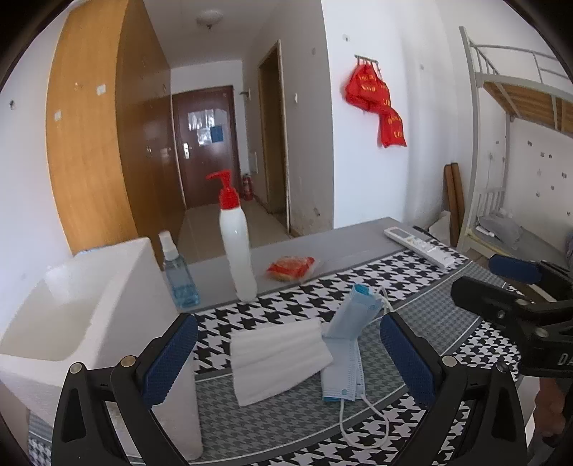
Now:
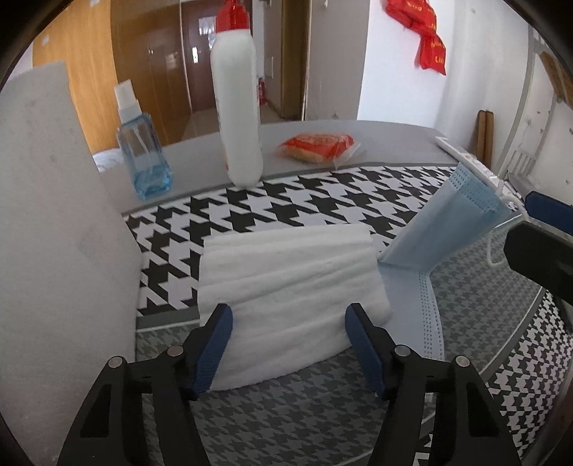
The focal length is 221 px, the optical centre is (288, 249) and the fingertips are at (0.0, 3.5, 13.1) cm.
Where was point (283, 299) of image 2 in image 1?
[273, 360]
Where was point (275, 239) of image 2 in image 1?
[268, 332]
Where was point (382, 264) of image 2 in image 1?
[326, 337]
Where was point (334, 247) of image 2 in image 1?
[299, 333]
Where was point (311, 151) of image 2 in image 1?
[285, 274]
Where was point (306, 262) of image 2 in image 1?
[285, 342]
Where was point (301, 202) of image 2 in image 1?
[281, 309]
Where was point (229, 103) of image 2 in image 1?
[234, 256]
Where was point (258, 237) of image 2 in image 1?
[259, 332]
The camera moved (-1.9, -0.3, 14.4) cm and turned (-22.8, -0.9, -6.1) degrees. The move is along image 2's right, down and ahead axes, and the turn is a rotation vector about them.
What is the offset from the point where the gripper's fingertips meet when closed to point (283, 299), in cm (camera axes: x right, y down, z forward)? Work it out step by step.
In image 1: (273, 360)
Lens distortion: too large to triangulate
Estimated depth ≈ 12.3 cm
Right of the camera = (x - centre x) · depth / focal length = (283 - 288) · 12.3 / 221 = -0.3 cm
Down from the camera = (y - centre y) · depth / focal length = (299 - 249) · 12.3 / 221 = 2.8 cm
Offset = (right, down, depth) - fingertips = (-0.3, 2.8, 12.3) - (0.0, 3.5, 13.1) = (-0.3, -0.7, -0.8) cm
Is that point where the fingertips would close? yes
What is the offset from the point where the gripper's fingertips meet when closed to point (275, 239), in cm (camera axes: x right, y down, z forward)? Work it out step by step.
In image 1: (268, 332)
Lens distortion: small
Corrected for the turn = (268, 332) rotated by (22.8, 0.9, 6.1) degrees = (269, 238)
Disparity in x = 269 - 275 = -6 px, too small to triangulate
Estimated depth ≈ 15.1 cm
Right of the camera = (x - centre x) · depth / focal length = (275 - 288) · 15.1 / 221 = -0.9 cm
Down from the camera = (y - centre y) · depth / focal length = (239 - 249) · 15.1 / 221 = -0.7 cm
Offset = (right, down, depth) - fingertips = (-0.9, -0.7, 15.1) - (0.0, 3.5, 13.1) = (-0.9, -4.2, 2.0) cm
Is that point where the fingertips would close? no
